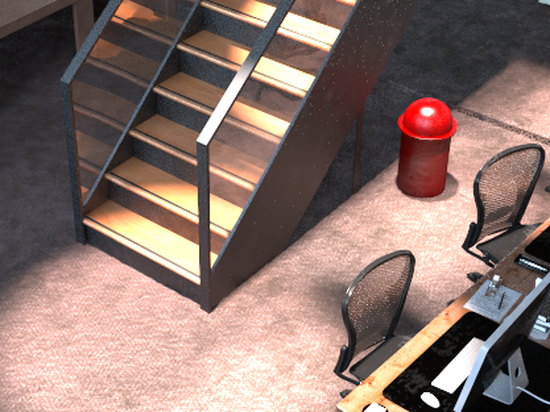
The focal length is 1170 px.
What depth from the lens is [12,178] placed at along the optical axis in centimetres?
863

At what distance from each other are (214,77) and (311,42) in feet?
3.17

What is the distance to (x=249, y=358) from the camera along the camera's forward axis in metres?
7.11

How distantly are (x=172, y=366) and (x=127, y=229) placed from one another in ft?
3.84

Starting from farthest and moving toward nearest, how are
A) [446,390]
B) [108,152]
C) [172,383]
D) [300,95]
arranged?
[108,152], [300,95], [172,383], [446,390]

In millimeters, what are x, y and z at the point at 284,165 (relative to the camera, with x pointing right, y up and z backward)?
(57, 263, -7550)

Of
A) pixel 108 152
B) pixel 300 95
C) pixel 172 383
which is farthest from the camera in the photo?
pixel 108 152

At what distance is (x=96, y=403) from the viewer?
22.2ft

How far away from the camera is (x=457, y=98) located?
9691 millimetres

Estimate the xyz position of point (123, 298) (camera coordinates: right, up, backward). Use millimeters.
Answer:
(-985, -599, -7545)

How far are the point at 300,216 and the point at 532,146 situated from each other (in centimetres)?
166

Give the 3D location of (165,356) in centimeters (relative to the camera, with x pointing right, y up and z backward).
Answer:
(-67, -92, -711)

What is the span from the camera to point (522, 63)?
1018cm

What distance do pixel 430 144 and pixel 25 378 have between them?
10.6ft

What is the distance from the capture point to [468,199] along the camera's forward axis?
853cm

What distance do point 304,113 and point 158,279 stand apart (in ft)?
4.75

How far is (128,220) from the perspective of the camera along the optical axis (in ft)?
25.9

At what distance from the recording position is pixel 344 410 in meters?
5.78

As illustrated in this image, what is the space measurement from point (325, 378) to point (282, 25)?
83.2 inches

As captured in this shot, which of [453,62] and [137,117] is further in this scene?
[453,62]

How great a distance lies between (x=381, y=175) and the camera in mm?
8751

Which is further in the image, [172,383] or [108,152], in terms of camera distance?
[108,152]

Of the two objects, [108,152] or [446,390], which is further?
[108,152]
